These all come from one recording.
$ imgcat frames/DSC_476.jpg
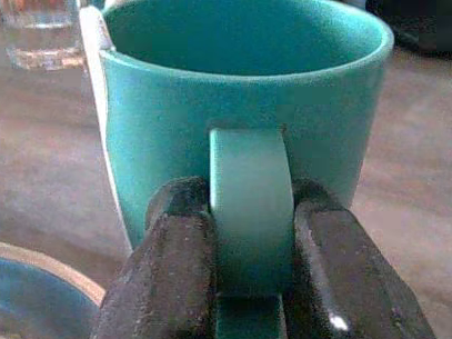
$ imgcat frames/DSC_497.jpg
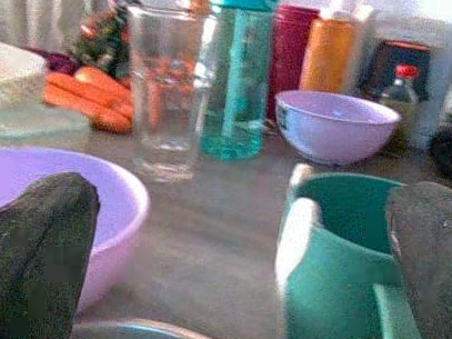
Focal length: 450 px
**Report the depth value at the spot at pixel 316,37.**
The spot at pixel 316,37 sits about 58.1 cm away.

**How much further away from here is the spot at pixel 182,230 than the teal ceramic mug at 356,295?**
Estimated 17.3 cm.

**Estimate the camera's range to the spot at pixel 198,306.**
About 25.0 cm.

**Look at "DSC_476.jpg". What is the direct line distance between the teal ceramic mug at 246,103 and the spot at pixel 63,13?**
Estimated: 29.6 cm.

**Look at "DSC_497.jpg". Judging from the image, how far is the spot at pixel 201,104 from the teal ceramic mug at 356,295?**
roughly 27.6 cm

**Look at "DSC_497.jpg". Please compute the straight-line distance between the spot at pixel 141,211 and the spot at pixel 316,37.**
Roughly 43.6 cm in a straight line.

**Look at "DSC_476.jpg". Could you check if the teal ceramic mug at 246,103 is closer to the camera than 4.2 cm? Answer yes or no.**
No.

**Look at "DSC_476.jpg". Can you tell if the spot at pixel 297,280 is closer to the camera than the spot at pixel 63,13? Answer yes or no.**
Yes.

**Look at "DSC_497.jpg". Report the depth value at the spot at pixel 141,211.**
Its depth is about 21.9 cm.

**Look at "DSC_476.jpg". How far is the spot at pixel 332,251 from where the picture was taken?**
It's about 6.6 cm away.

